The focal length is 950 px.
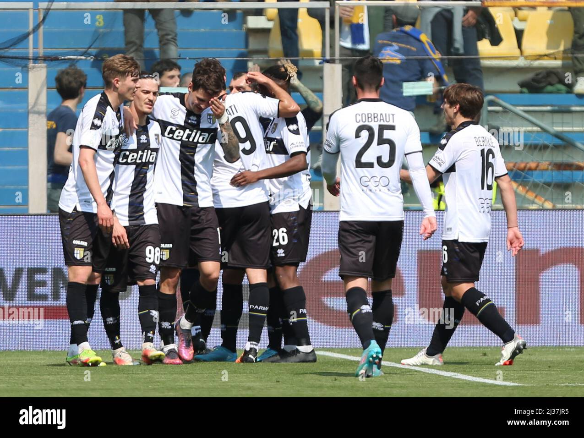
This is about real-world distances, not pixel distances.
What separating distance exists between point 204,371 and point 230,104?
2.13m

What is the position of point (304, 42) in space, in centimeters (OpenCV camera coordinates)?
(14, -194, 1041)

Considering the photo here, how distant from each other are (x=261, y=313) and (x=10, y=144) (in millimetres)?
4159

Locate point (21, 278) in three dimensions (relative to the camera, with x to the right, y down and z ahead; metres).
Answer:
(-2.68, 0.59, 9.37)

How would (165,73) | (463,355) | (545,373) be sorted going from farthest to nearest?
(165,73) > (463,355) > (545,373)

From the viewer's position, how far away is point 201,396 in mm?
4896

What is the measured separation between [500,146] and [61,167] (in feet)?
15.6

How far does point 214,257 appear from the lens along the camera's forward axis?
7115 mm

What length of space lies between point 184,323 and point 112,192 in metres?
1.18

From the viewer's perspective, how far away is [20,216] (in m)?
9.45

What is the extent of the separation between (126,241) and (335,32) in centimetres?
462

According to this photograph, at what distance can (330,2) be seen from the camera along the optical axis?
34.7 feet

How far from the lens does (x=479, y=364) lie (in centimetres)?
731

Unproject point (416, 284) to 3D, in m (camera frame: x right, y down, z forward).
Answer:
(1.26, 0.67, 9.58)

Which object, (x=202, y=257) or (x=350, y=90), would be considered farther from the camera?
(x=350, y=90)

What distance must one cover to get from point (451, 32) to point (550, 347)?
374 centimetres

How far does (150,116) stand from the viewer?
23.6 feet

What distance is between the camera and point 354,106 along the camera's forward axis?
6284mm

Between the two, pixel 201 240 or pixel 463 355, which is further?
pixel 463 355

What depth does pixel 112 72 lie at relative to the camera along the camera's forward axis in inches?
262

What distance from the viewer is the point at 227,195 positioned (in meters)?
7.24

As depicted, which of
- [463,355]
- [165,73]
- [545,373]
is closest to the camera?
[545,373]

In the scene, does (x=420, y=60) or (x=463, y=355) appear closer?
(x=463, y=355)
